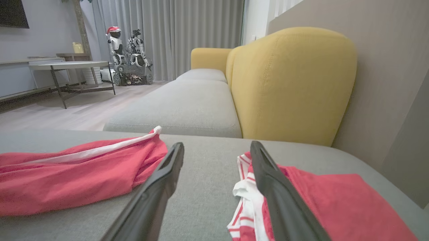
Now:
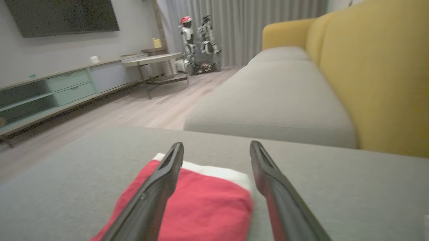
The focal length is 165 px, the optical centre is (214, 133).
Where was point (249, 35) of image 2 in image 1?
[180, 54]
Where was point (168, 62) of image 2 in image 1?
[90, 70]
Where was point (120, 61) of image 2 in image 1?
[27, 62]
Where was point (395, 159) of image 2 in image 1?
[246, 139]
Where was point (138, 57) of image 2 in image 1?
[52, 60]
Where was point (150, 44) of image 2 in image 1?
[69, 48]
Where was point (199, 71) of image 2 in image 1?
[128, 82]
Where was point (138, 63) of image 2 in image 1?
[51, 67]
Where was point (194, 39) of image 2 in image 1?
[123, 50]
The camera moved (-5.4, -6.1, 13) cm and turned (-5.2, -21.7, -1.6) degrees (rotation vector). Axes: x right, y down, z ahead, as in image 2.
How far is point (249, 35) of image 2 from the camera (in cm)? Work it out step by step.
Same point in image 1: (180, 54)
Lens distortion: small
Corrected for the turn = (180, 54) rotated by (5.2, 21.7, 1.6) degrees = (246, 35)
Shift in x = 246 - 249 = -3 px, too small to triangulate
Depth ≈ 320.5 cm
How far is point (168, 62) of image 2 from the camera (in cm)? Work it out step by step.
Same point in image 1: (90, 70)
Lens distortion: small
Corrected for the turn = (90, 70) rotated by (5.2, 21.7, 1.6) degrees = (168, 63)
Shift in y = 63 - 62 = 1 px, too small to triangulate
Depth ≈ 316.2 cm
